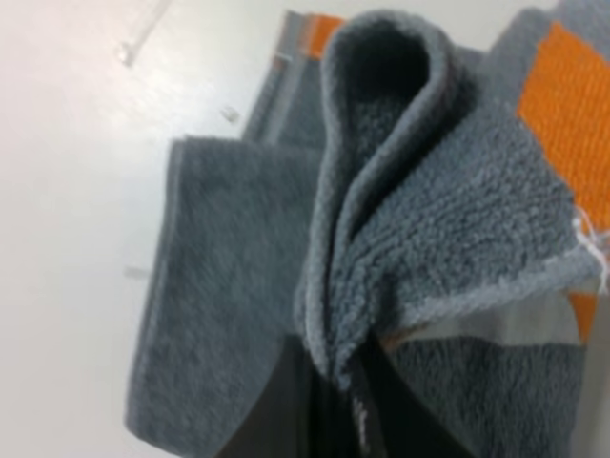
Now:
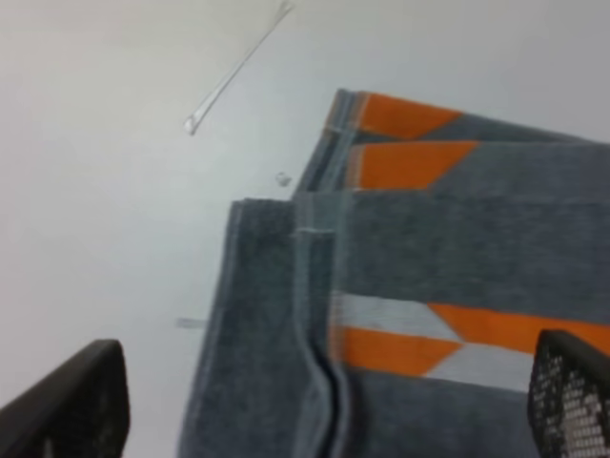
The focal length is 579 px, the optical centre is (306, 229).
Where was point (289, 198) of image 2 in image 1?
[237, 136]
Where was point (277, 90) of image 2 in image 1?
[218, 12]
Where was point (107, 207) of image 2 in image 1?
[36, 149]
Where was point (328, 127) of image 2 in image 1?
[277, 54]
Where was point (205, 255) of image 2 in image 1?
[147, 199]
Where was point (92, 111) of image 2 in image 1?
[14, 42]
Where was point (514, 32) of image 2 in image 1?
out of view
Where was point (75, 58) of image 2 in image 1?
out of view
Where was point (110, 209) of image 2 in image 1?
[39, 151]
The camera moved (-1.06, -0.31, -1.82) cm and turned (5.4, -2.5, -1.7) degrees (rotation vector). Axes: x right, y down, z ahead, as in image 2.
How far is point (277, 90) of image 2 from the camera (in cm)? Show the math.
Same point in image 1: (218, 12)
Lens distortion: small
Without the rotation = (218, 12) rotated by (-5.4, 2.5, 1.7) degrees = (251, 71)
Parallax in x = 251 - 277 = -26 px
Pixels from centre = 251 - 306 = -55 px
Depth = (focal length * move right - pixels from centre * move ahead) / parallax = (579 * (-1.06) - (-55) * (-1.82)) / (-26) = (-613.74 - 100.1) / (-26) = -713.84 / (-26) = 27.5 cm
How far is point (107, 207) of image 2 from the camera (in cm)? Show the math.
Same point in image 1: (36, 149)
Lens distortion: small
Without the rotation = (36, 149) rotated by (-5.4, 2.5, 1.7) degrees = (70, 198)
Parallax in x = 70 - 107 = -37 px
Pixels from centre = 70 - 306 = -236 px
Depth = (focal length * move right - pixels from centre * move ahead) / parallax = (579 * (-1.06) - (-236) * (-1.82)) / (-37) = (-613.74 - 429.52) / (-37) = -1043.26 / (-37) = 28.2 cm
